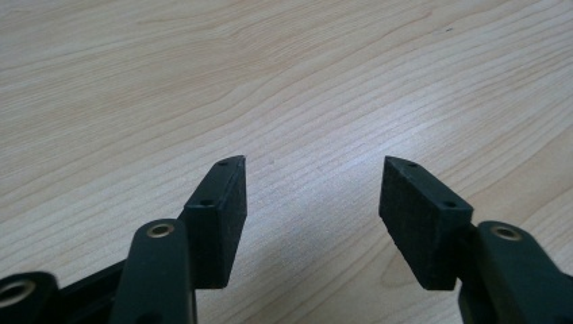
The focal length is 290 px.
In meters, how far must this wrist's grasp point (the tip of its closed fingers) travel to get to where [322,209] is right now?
0.030

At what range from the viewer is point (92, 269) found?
12.5 centimetres

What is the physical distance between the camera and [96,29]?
20.8cm

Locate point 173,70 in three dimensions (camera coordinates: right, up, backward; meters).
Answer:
(-0.072, 0.058, -0.186)

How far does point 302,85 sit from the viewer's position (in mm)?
179

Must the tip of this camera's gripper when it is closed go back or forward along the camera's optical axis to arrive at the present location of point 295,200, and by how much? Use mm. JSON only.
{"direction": "forward", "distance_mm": 27}

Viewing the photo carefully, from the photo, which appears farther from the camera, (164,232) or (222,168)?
(222,168)

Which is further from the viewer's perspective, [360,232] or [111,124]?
[111,124]

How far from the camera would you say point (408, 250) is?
0.085 m

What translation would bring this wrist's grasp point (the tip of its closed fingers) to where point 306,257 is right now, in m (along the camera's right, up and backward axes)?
(-0.001, -0.034, -0.014)

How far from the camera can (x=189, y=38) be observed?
7.97 inches

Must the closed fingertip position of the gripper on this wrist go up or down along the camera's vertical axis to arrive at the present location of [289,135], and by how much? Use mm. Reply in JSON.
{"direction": "up", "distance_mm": 22}

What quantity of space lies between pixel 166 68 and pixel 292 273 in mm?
148

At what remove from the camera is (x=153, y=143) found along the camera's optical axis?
158mm

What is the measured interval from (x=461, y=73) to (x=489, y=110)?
0.031m

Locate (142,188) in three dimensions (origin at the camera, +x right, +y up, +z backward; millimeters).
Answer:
(-71, -13, -145)

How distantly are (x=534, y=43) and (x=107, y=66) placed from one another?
11.10 inches

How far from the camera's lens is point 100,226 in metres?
0.135

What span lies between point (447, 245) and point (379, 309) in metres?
0.060

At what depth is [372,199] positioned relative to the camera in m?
0.141

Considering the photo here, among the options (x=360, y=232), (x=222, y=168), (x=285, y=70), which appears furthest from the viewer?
(x=285, y=70)

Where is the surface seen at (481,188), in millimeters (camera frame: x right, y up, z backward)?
(95, -13, -142)

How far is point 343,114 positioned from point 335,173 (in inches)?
1.53

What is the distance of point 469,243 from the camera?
2.69 inches

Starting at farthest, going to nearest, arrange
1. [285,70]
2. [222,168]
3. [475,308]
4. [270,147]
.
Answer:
[285,70]
[270,147]
[222,168]
[475,308]

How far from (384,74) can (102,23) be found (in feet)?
0.665

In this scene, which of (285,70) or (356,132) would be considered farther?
(285,70)
